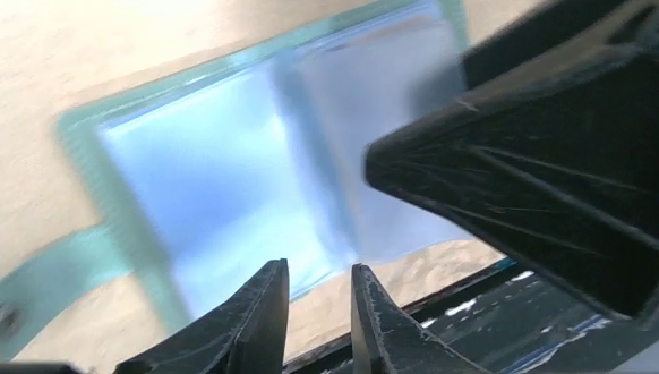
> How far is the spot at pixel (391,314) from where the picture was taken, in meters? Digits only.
0.099
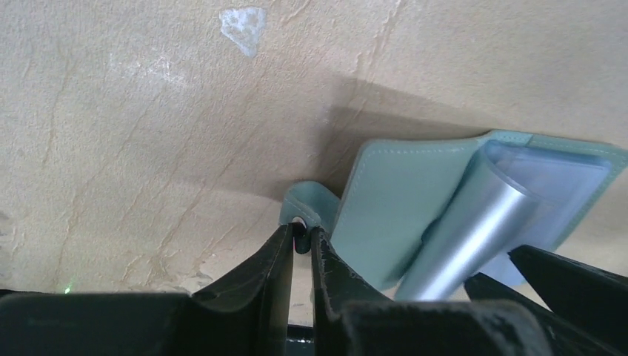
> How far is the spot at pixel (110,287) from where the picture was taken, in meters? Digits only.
0.188
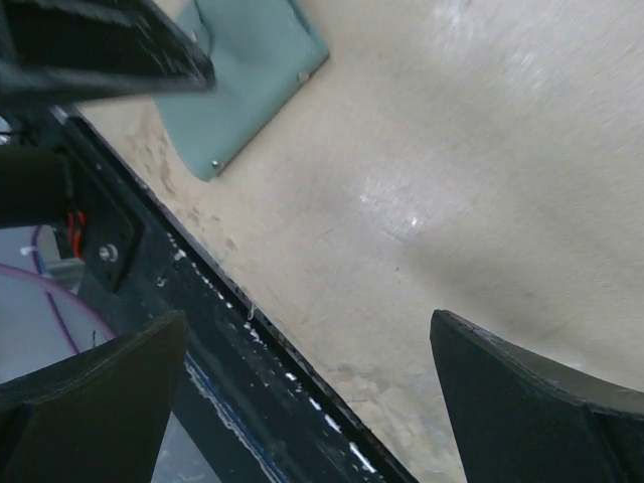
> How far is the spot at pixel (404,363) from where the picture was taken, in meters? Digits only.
0.209
